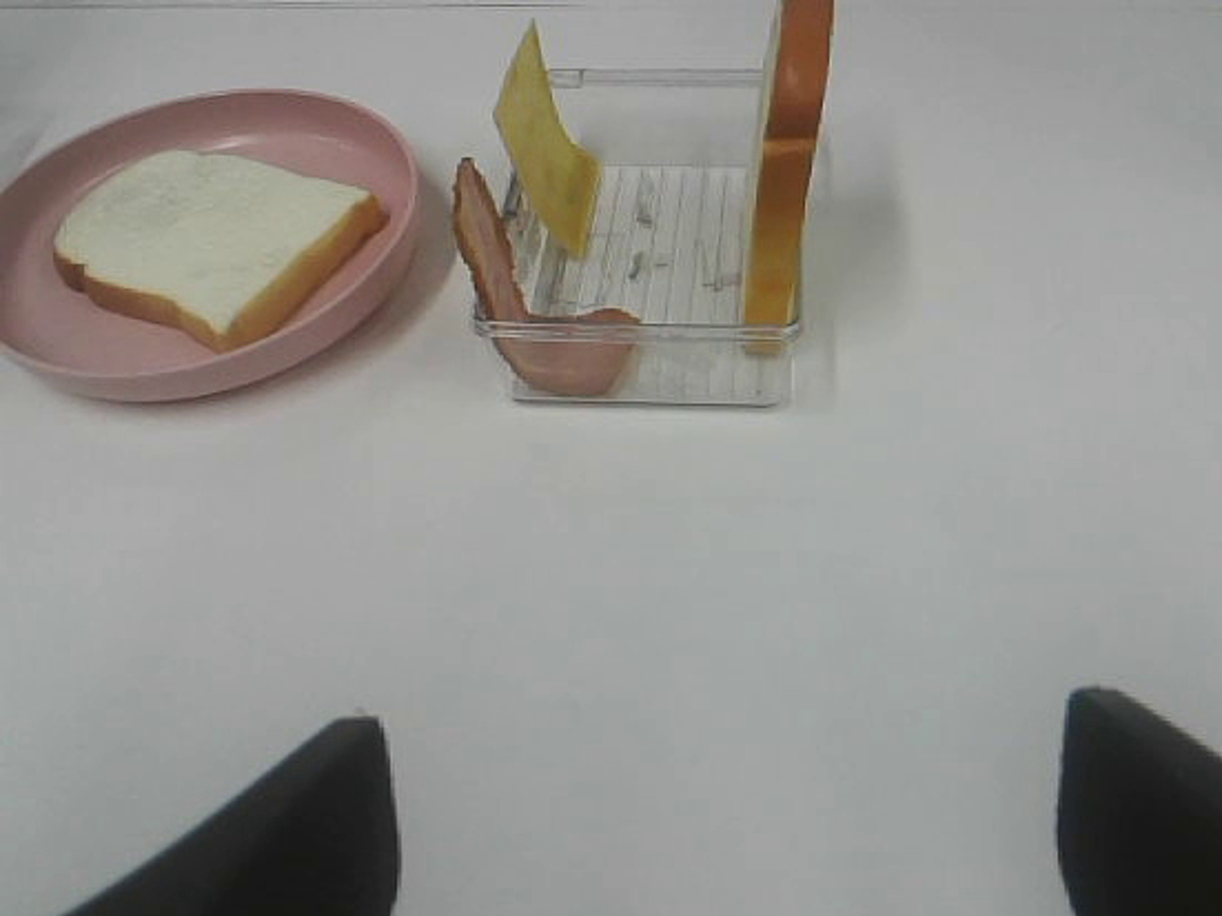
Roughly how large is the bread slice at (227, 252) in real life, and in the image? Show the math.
Actual size ≈ 12.8 cm
Edges: (71, 211), (326, 278)
Apparent size = √((326 - 71)² + (278 - 211)²) = 264 px
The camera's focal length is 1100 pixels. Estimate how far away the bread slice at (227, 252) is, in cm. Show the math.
Depth = focal length · actual size / apparent size = 1100 · 12.8 / 264 = 53.3 cm
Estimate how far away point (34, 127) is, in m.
0.606
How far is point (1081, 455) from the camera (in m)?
0.447
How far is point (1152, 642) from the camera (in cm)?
39.2
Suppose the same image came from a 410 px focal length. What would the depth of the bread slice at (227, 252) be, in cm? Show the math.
Depth = focal length · actual size / apparent size = 410 · 12.8 / 264 = 19.9 cm
